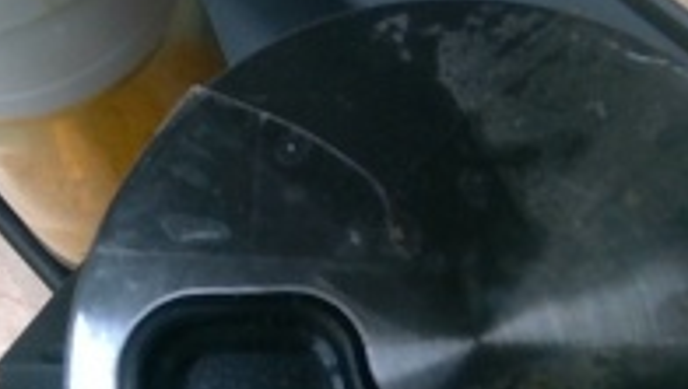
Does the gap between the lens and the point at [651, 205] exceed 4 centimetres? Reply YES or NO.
YES

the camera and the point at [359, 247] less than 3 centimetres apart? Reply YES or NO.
NO

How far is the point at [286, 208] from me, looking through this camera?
Estimated at 7.3 centimetres.

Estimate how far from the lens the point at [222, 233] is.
It's roughly 7.3 centimetres from the lens.

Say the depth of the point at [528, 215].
Somewhere near 7.1 centimetres.

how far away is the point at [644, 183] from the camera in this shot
Close to 7.2 centimetres.

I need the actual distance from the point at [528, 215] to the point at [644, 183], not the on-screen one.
Close to 1.1 centimetres.

